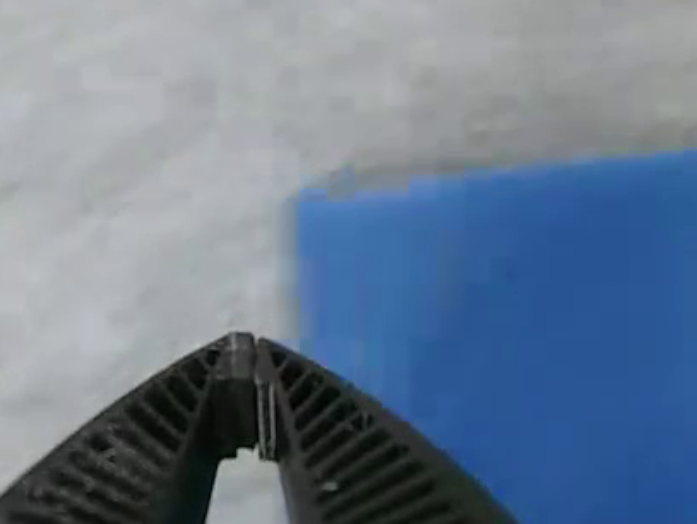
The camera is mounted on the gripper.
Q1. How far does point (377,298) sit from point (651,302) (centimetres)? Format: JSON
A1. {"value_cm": 6.9}

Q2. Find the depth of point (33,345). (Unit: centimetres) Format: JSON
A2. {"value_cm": 17.6}

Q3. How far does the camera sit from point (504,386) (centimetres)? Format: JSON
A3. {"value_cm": 19.6}

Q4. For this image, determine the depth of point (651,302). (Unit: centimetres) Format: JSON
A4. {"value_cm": 20.3}

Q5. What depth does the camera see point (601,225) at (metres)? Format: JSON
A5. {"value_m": 0.201}

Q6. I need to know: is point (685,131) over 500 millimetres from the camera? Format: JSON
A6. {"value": false}

